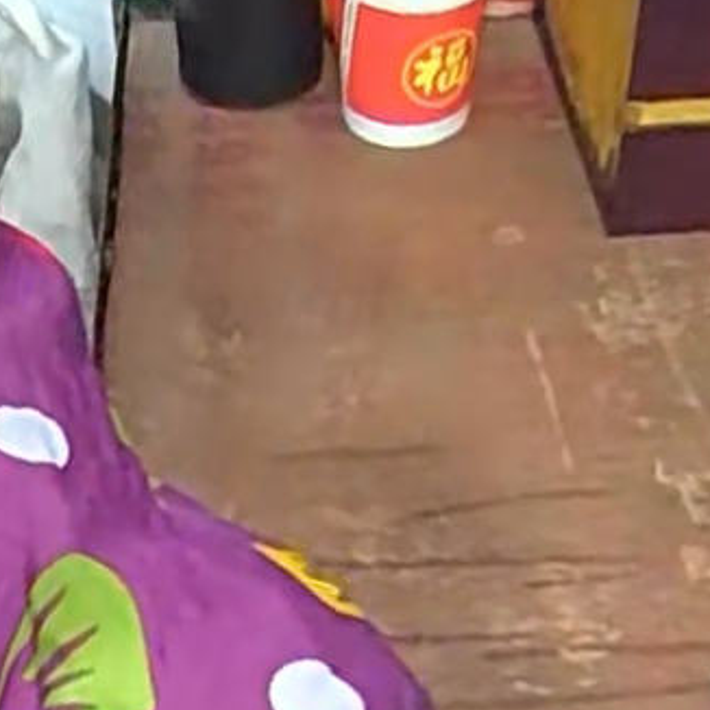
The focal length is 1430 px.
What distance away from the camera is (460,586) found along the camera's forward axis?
0.42 meters

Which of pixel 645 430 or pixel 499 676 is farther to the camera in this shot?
pixel 645 430

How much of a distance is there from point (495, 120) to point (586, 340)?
0.16 meters

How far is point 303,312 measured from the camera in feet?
1.68

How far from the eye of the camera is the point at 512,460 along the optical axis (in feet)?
1.52

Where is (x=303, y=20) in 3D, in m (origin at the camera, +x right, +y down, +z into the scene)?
(-0.022, -0.139, 0.594)

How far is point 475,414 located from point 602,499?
51 mm

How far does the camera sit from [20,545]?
23.7cm

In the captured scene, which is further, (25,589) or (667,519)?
(667,519)

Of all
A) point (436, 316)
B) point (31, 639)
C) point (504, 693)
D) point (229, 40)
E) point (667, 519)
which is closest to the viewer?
point (31, 639)

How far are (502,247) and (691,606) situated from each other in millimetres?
172

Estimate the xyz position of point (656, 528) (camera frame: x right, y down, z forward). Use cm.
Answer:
(9.0, 5.2, 44.4)

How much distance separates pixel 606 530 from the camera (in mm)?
442

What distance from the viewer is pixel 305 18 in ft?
1.95

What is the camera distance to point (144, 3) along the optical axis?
654 mm

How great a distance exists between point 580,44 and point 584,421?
18.3cm

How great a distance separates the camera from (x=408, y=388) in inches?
19.14

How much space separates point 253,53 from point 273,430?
0.20 meters

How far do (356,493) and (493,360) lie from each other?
0.07 metres

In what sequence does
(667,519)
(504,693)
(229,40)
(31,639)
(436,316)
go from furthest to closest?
(229,40), (436,316), (667,519), (504,693), (31,639)

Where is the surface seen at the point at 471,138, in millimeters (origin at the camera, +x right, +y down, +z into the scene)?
(49, -93, 620)

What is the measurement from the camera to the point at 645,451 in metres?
0.47

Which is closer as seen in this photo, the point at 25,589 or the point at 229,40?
the point at 25,589
